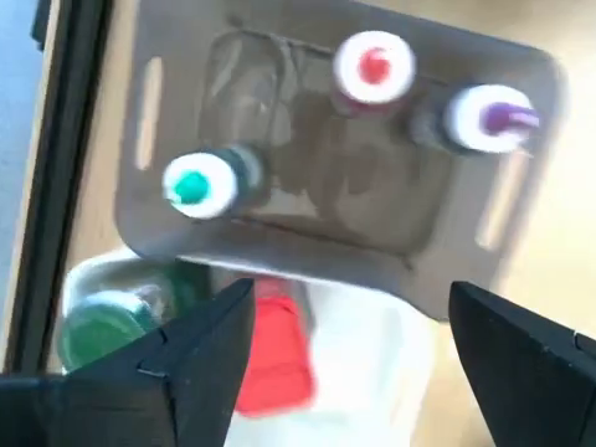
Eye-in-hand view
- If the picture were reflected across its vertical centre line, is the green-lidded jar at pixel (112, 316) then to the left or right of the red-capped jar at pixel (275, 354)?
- Right.
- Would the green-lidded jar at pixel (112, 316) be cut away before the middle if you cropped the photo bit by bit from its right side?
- No.
